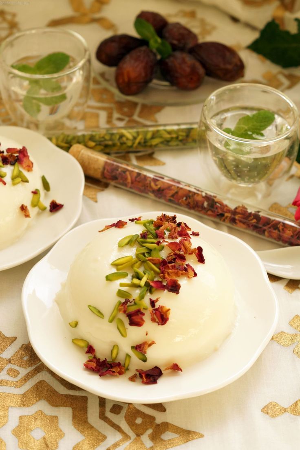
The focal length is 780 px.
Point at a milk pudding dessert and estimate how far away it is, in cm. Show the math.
Pixel: (147, 299)
Edges: (65, 319), (231, 277)
Span in pixels = sqrt((231 - 65)**2 + (319 - 277)**2) = 171 px
Actual span ~ 10.1 cm
Distance from the camera = focal length * actual span / span in pixels = 780 * 10.1 / 171 = 46.1 cm
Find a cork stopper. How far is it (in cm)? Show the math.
Pixel: (89, 161)
Edges: (72, 145), (102, 173)
Span in pixels = sqrt((102 - 72)**2 + (173 - 145)**2) = 41 px
Actual span ~ 3.1 cm
Distance from the camera = focal length * actual span / span in pixels = 780 * 3.1 / 41 = 59.0 cm
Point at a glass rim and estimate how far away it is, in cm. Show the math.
Pixel: (252, 140)
Edges: (202, 110), (298, 116)
Span in pixels = sqrt((298 - 202)**2 + (116 - 110)**2) = 96 px
Actual span ~ 6.8 cm
Distance from the camera = focal length * actual span / span in pixels = 780 * 6.8 / 96 = 55.2 cm
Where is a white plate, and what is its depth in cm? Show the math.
Pixel: (170, 384)
Edges: (25, 319), (276, 323)
Span in pixels = sqrt((276 - 25)**2 + (323 - 319)**2) = 251 px
Actual span ~ 15.1 cm
Distance from the camera = focal length * actual span / span in pixels = 780 * 15.1 / 251 = 46.9 cm
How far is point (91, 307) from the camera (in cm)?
46.0
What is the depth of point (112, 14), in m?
0.730
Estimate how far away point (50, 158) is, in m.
0.580
